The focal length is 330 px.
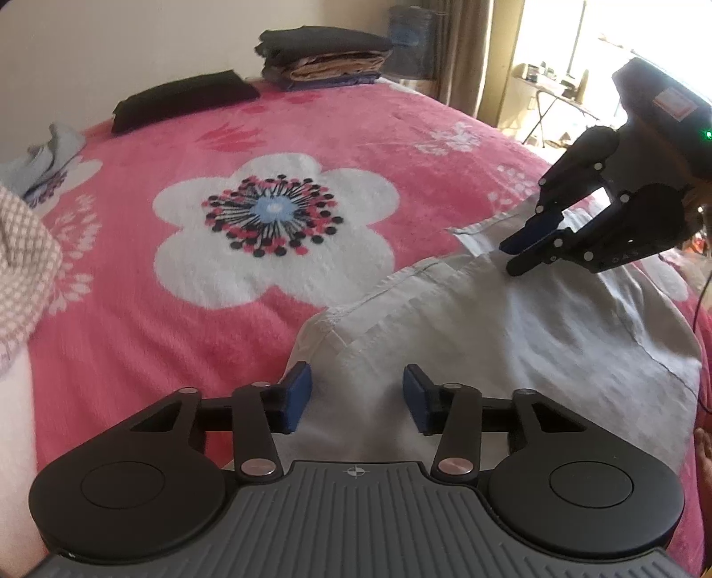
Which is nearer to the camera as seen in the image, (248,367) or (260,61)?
(248,367)

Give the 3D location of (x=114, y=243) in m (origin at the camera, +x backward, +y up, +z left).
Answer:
(-0.237, 0.039, 0.220)

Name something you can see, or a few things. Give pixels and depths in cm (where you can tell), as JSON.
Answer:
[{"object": "pink flowered blanket", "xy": [177, 311], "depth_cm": 19.9}, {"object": "folded black garment", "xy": [183, 99], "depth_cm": 48.8}, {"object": "white garment", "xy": [511, 338], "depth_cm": 18.6}, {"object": "checked cloth", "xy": [23, 266]}, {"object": "small table", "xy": [542, 90], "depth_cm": 140.0}, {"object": "light blue garment", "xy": [50, 156]}]

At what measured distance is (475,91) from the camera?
1378mm

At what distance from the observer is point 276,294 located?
220mm

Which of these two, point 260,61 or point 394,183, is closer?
point 394,183

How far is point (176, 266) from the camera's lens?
227 mm

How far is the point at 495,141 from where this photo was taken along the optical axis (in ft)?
1.527

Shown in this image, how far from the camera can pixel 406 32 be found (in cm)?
122.4

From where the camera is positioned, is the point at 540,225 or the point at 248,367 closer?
the point at 248,367

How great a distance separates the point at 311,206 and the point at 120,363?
0.683ft

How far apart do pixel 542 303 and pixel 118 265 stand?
0.330m

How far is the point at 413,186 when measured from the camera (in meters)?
0.336

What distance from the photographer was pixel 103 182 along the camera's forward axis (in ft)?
1.023

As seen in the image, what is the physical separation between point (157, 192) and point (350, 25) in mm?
1512

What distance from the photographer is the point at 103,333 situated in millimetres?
177

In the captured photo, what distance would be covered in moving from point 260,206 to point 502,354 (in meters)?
0.235

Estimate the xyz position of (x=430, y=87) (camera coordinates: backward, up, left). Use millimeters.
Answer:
(-1438, 1020, -369)
